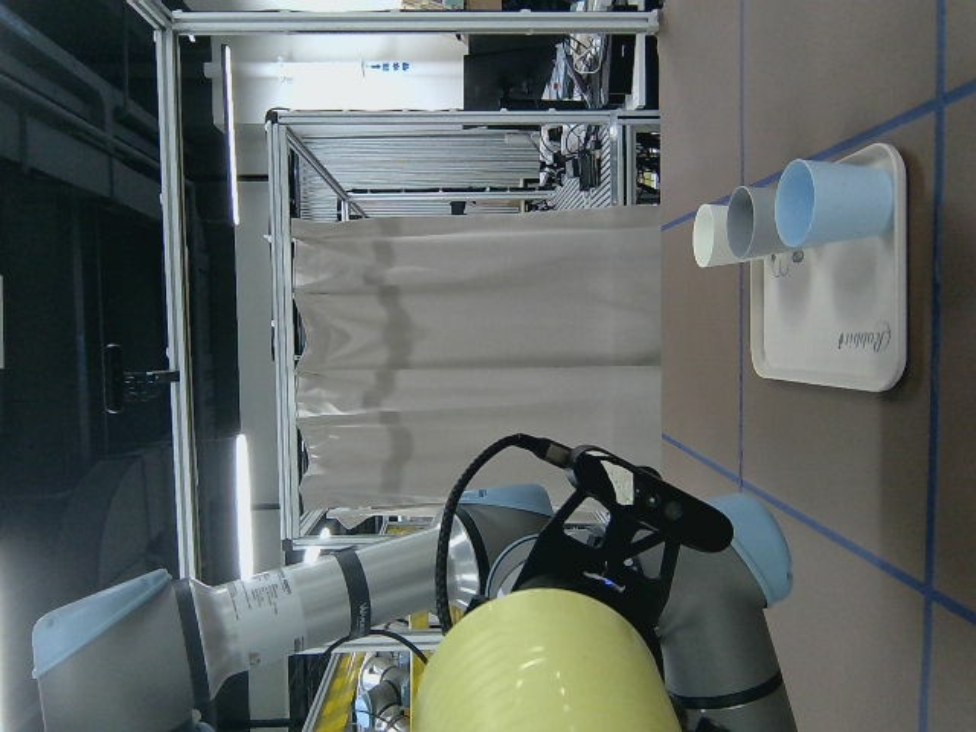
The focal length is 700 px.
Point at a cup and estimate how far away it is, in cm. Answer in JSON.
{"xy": [828, 202], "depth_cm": 58.8}
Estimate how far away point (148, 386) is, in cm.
131.1
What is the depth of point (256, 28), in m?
1.28
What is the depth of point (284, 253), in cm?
189.4
